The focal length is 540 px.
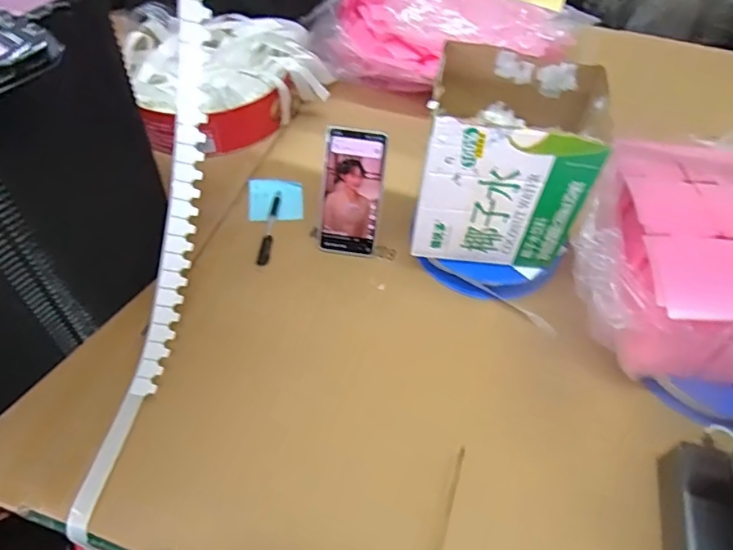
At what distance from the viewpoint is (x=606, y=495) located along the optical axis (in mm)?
557

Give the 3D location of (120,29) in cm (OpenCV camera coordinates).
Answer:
(-39.0, -38.9, 86.1)

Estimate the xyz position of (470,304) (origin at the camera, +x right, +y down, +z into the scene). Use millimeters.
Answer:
(135, 39, 704)

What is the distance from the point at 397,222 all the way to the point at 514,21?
42.0 cm

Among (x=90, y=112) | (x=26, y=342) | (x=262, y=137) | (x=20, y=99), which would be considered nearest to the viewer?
(x=20, y=99)

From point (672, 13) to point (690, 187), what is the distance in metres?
1.985

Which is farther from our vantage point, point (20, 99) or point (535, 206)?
point (535, 206)

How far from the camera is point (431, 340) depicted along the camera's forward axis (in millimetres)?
678

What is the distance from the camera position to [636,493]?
556 millimetres

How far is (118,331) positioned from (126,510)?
19.7cm

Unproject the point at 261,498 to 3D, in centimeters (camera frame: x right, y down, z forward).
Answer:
(-11.2, 23.9, 58.1)

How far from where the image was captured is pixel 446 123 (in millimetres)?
537

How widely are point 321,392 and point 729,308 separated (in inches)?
17.01

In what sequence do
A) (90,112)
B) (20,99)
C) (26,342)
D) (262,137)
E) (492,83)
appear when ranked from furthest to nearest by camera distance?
(262,137), (492,83), (26,342), (90,112), (20,99)

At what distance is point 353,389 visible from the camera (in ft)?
2.120

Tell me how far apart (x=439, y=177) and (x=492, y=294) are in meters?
0.194

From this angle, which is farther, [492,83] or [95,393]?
[492,83]

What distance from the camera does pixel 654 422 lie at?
0.586 metres

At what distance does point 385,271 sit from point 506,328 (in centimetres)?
17.2

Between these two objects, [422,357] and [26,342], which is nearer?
[26,342]

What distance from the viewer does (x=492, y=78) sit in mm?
640

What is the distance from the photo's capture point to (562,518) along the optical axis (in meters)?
0.549

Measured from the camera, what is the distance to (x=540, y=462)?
0.578 metres
